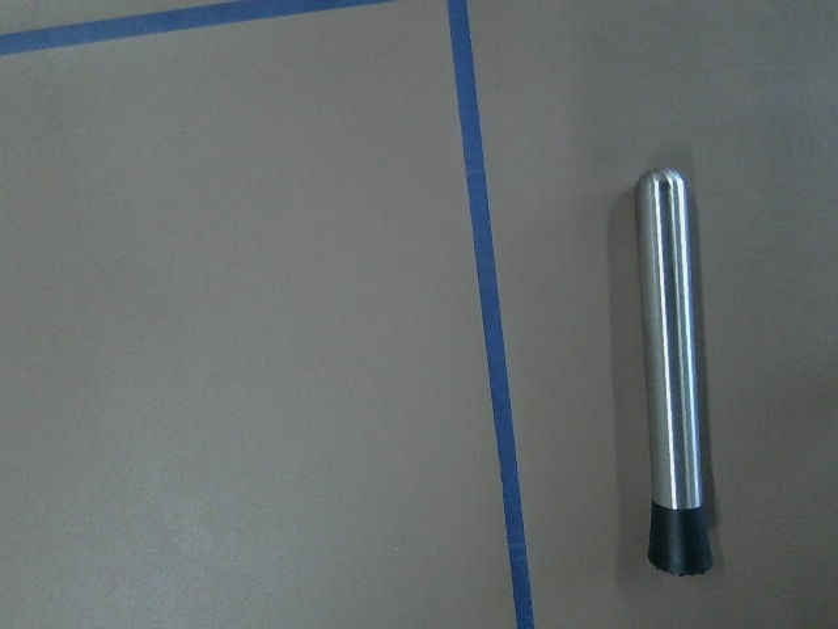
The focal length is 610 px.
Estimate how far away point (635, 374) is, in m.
0.330
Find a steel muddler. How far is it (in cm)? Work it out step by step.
Position in the image: (674, 380)
Endpoints: (666, 169), (680, 575)
Span in the image = √((680 - 666)² + (575 - 169)²) = 406 px
Real span ≈ 21.0 cm
Depth = focal length × real span / span in the image = 610 × 21.0 / 406 = 31.6 cm
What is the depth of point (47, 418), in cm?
33.3
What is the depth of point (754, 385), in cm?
33.1
